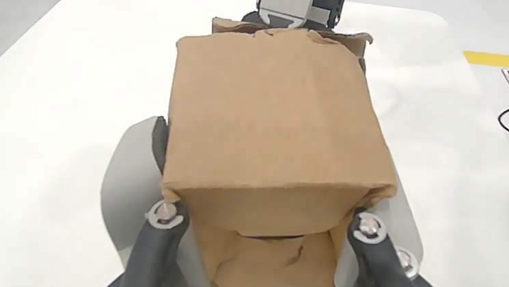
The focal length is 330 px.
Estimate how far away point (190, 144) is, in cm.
9.7
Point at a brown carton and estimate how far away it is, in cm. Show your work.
Pixel: (276, 141)
Edge pixels: (166, 152), (394, 173)
Size in pixels = sqrt((394 - 166)**2 + (173 - 152)**2) = 229 px
Physical size ~ 6.7 cm
Depth = focal length * physical size / size in pixels = 330 * 6.7 / 229 = 9.7 cm
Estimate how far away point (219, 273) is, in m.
0.120
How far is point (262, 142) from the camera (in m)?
0.098
